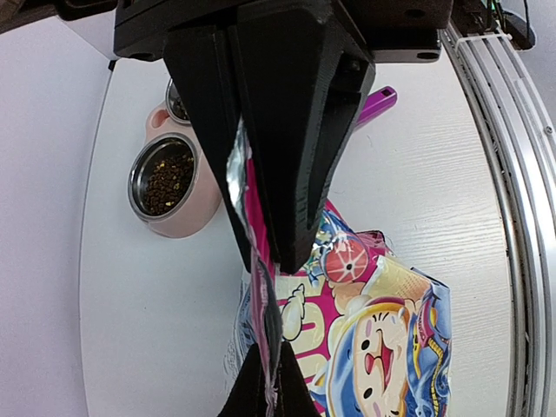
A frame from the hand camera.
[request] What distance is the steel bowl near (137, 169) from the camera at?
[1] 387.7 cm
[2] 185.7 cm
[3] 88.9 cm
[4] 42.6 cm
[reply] 4
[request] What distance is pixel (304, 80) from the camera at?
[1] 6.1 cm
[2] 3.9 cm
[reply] 1
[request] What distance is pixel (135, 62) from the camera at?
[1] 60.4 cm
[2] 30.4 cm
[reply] 1
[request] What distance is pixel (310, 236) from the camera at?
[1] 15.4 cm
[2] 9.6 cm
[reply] 2
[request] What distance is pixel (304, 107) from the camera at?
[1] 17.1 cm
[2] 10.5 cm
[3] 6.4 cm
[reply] 3
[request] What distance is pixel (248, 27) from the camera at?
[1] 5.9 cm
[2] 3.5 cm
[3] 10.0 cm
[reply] 1
